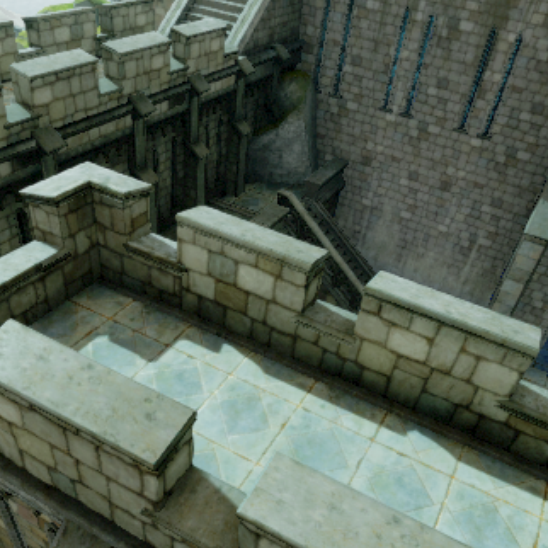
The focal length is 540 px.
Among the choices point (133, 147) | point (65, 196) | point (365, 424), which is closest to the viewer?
point (365, 424)

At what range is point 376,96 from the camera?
24.1m

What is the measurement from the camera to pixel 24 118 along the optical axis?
43.0ft

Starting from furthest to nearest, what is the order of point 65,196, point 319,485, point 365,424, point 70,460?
1. point 65,196
2. point 365,424
3. point 70,460
4. point 319,485

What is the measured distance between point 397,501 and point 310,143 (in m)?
20.3

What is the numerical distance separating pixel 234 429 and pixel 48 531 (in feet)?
10.1

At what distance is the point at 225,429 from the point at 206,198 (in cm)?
1633

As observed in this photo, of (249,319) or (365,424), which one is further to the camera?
(249,319)

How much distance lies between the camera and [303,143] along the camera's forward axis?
2437cm

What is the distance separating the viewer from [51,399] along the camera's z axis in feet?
15.3

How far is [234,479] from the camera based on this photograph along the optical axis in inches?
233

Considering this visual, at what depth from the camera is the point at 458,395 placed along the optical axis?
21.9 ft

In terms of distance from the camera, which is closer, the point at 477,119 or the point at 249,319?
the point at 249,319

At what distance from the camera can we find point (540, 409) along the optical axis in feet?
20.8

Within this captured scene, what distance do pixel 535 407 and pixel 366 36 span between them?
2008cm

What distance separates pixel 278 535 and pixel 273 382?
3553 mm

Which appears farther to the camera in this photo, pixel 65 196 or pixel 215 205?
pixel 215 205

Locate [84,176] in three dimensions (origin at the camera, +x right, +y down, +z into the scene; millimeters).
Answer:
(-2751, -1334, 8238)

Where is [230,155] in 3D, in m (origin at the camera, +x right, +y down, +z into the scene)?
(-1.70, -4.36, 22.30)

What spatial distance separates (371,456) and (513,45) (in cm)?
1921

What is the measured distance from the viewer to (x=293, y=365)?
300 inches

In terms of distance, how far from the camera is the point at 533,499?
20.1 feet

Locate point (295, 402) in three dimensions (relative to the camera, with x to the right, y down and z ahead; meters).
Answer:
(0.28, 1.74, 7.06)
